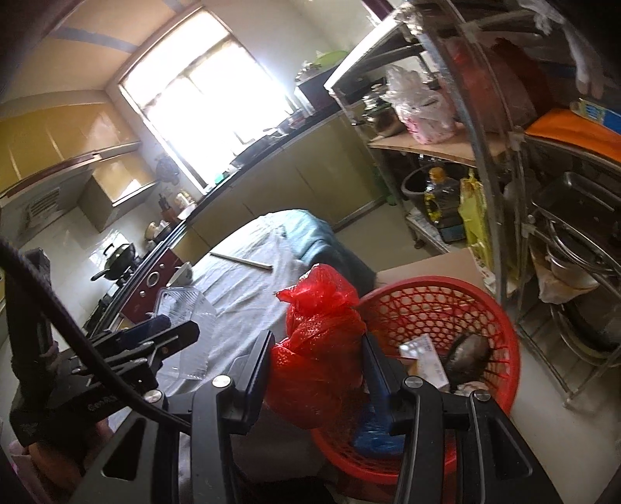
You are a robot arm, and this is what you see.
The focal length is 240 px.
Between the red plastic bag at column 320, row 349 and the red basket at column 501, row 330, the one lying at greater depth is the red basket.
The estimated depth of the surface at column 413, row 117 from the camera is 428 millimetres.
The camera's distance to the surface at column 268, row 429 comes out to 217 millimetres.
Of the two, the surface at column 252, row 370 and the surface at column 364, row 193, the farther is the surface at column 364, row 193.
